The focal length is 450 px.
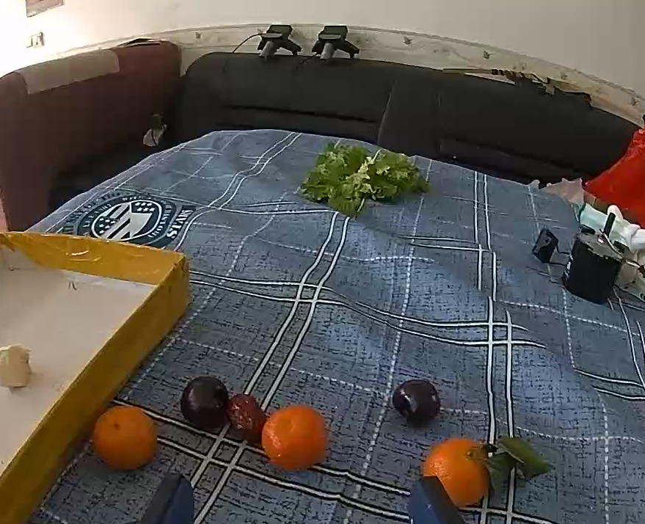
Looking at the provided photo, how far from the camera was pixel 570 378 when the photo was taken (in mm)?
271

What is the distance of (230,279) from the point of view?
0.382 m

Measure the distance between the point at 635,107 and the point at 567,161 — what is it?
1.500ft

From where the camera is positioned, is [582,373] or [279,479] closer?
[279,479]

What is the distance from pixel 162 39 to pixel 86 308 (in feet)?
6.248

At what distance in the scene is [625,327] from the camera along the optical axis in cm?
35.5

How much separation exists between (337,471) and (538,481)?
0.121 meters

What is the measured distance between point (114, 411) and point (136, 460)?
0.096ft

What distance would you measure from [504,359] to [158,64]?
72.15 inches

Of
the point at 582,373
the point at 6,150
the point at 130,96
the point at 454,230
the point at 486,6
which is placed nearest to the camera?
the point at 582,373

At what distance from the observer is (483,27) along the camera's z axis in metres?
1.450

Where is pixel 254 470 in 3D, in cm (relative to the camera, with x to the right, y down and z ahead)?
(-3.6, 11.0, 21.9)

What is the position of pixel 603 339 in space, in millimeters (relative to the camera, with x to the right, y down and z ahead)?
(250, 54, 342)

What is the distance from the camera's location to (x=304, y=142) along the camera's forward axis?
73.1 centimetres

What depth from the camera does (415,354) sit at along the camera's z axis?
30.9 cm

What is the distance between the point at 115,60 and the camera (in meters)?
1.453

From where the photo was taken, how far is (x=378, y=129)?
1.481m

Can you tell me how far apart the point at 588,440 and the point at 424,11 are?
1.662 metres

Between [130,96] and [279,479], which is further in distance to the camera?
[130,96]

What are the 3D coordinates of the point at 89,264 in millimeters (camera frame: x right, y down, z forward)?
(-203, -6, 362)

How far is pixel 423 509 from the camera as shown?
0.098 meters

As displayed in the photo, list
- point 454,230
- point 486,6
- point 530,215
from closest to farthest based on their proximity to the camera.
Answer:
point 454,230, point 530,215, point 486,6

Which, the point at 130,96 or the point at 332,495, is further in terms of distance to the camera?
the point at 130,96
